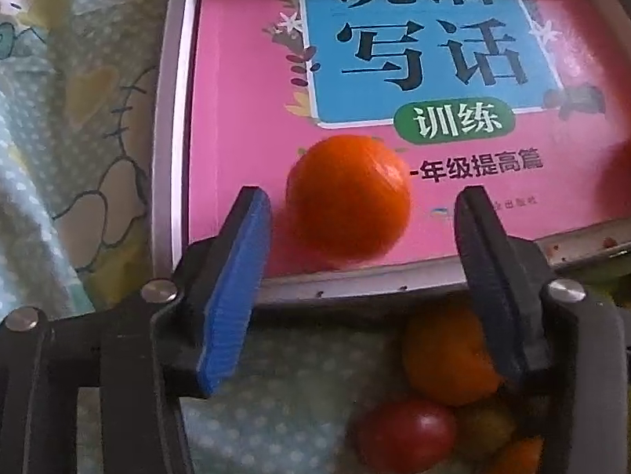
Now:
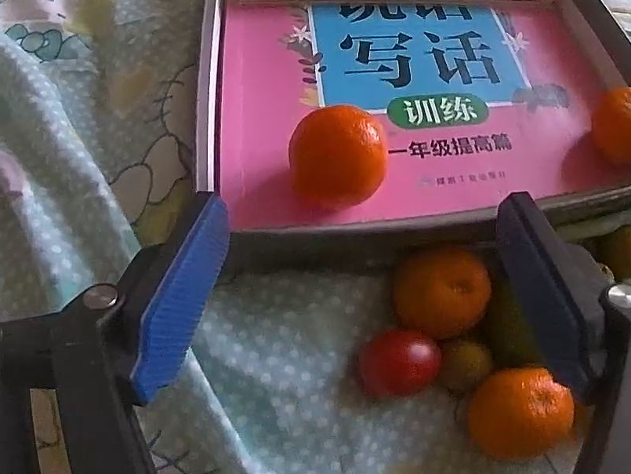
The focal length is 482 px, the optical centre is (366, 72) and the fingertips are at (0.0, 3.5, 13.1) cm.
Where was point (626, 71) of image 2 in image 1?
out of view
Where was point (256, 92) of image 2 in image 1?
[234, 97]
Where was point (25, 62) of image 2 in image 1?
out of view
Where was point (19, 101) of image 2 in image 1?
out of view
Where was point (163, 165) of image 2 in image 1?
[119, 196]
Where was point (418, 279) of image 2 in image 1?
[431, 340]
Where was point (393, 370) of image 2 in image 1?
[399, 444]
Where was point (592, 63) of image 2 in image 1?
[630, 59]
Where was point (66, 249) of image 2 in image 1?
[9, 303]
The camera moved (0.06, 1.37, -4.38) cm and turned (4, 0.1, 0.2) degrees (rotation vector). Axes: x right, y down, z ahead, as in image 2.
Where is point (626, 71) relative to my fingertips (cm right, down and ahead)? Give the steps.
In image 1: out of view, so can't triangulate
Depth by eye ≈ 24.9 cm
Right of the camera ≈ 15.0 cm
Down from the camera ≈ -0.1 cm
Offset = (right, down, depth) − fingertips = (15.0, -0.1, 24.9) − (0.0, 3.5, 13.1) = (15.0, -3.6, 11.8) cm
Is that point where the fingertips would close? no
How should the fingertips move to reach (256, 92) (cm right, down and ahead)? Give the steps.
In image 1: (234, 97)
Lens distortion: small
Corrected for the turn = (234, 97) rotated by (-4, -0.1, -0.2) degrees = (232, 131)
Shift in y = 131 − 92 = 39 px
Pixels from centre = 131 − 72 = 59 px
Depth = (focal length × move down − pixels from centre × move ahead) / shift = (482 × 1.37 − 59 × (-4.38)) / 39 = (660.34 − (-258.42)) / 39 = 918.76 / 39 = 23.6 cm
Right of the camera = (x − centre x) × depth / focal length = (256 − 366) × 23.6 / 482 = -5.4 cm
Down from the camera = (y − centre y) × depth / focal length = (92 − 72) × 23.6 / 482 = 1.0 cm
Offset = (right, down, depth) − fingertips = (-5.4, 1.0, 23.6) − (0.0, 3.5, 13.1) = (-5.4, -2.5, 10.5) cm
Is that point where the fingertips would close? no
